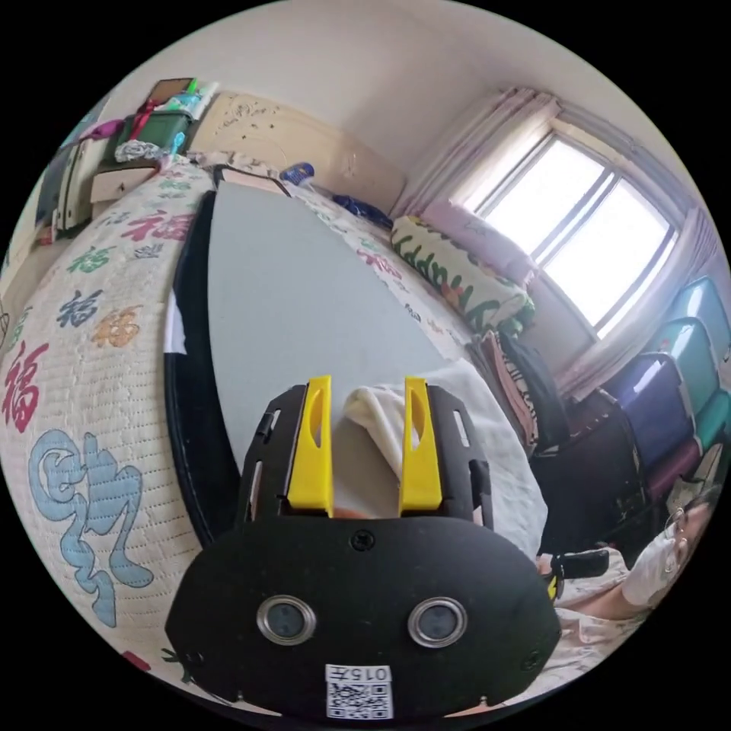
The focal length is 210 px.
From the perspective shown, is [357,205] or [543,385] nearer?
[543,385]

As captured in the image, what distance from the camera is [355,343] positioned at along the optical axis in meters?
0.367

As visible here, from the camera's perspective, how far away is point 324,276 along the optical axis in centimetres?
46.6

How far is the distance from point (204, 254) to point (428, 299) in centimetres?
84.0

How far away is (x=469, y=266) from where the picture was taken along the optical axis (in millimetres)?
1070

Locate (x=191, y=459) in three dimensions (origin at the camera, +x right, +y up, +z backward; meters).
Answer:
(-0.159, -0.077, -0.141)

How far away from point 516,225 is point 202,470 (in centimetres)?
258.1

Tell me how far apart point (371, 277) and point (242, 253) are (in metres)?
0.371

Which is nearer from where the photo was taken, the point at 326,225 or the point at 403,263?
the point at 326,225

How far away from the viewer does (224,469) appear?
0.154m

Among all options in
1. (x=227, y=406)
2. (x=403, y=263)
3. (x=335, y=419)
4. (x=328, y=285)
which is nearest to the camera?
(x=227, y=406)

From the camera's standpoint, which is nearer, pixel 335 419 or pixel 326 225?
pixel 335 419

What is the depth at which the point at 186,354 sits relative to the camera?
0.196m

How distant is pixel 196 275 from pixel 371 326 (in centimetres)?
34.5

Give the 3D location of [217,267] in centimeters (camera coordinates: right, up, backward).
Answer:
(-28.3, 19.4, -30.7)

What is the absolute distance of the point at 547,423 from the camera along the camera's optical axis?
0.568 m

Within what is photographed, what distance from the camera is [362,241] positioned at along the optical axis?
984 mm

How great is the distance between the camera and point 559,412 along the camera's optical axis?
0.590 metres

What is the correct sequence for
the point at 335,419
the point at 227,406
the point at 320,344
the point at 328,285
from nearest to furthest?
the point at 227,406 < the point at 335,419 < the point at 320,344 < the point at 328,285

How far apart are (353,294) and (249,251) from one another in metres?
0.264

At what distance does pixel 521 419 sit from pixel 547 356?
1061 mm

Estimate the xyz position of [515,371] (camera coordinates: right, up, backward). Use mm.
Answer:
(544, 5, -692)

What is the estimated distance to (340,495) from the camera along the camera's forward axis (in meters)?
0.196
